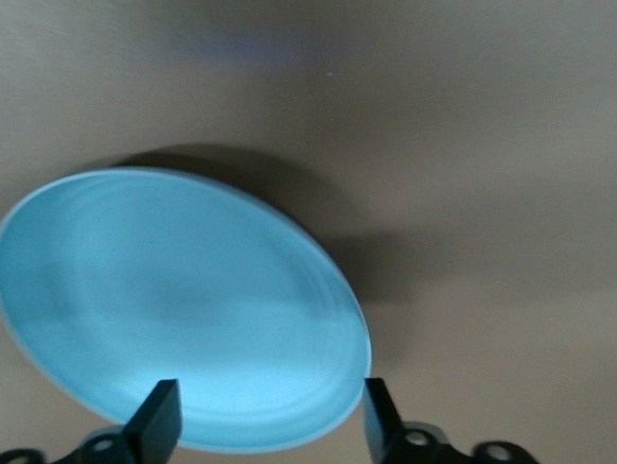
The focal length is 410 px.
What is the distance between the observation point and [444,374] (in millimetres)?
242

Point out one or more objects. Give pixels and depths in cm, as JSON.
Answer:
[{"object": "blue plate", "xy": [180, 303], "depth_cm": 23.3}]

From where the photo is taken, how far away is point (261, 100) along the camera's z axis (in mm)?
170

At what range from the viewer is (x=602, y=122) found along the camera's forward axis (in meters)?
0.16

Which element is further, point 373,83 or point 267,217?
point 267,217

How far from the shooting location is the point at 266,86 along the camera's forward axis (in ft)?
0.55

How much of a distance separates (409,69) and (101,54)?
12.5 cm

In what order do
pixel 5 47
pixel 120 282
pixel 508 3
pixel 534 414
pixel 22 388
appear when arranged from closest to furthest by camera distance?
pixel 508 3, pixel 5 47, pixel 120 282, pixel 534 414, pixel 22 388

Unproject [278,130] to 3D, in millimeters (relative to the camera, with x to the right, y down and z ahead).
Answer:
(-13, -43, 176)

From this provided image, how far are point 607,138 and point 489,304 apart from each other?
92mm

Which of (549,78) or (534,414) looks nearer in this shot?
(549,78)

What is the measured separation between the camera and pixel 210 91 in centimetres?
17.1

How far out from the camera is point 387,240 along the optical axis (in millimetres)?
199

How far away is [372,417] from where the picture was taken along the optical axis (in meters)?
0.14

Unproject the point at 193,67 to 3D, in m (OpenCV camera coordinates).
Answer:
(-0.047, -0.067, 0.166)

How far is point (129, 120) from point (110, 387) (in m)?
0.18

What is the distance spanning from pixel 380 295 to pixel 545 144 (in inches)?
4.04

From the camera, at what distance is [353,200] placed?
18.9cm
